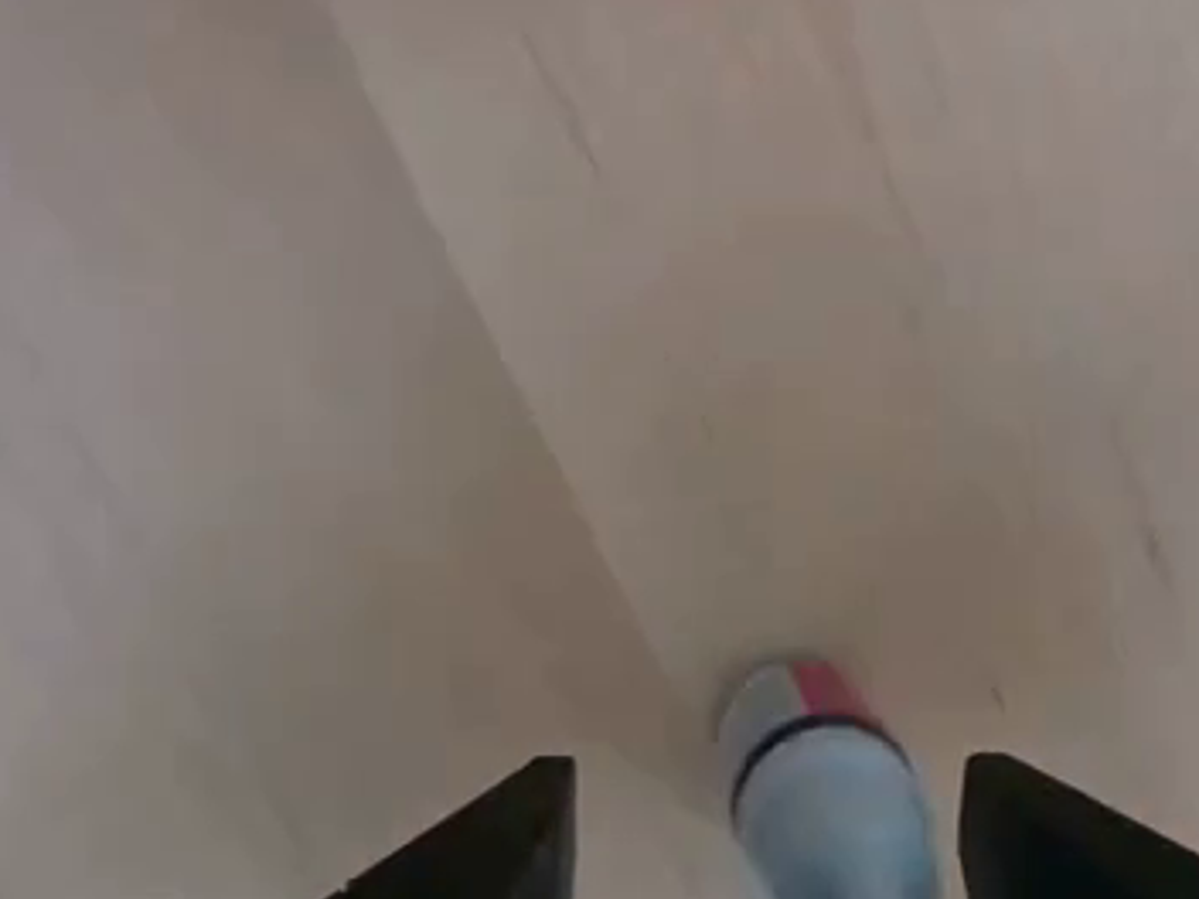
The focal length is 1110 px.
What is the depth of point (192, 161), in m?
0.119
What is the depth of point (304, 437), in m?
0.125
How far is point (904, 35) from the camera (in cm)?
12.0
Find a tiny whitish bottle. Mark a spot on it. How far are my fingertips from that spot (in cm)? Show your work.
Where the fingertips would meet: at (776, 795), depth ≈ 11.0 cm
Tiny whitish bottle: at (826, 815), depth ≈ 10.1 cm
Ahead = object depth − fingertip depth = 10.1 − 11.0 = -0.9 cm
Right of the fingertips ≈ 0.4 cm
Down from the fingertips ≈ 0.0 cm
Straight-line distance = √(ahead² + right² + down²) = √((-0.9)² + 0.4² + 0.0²) = 1.0 cm
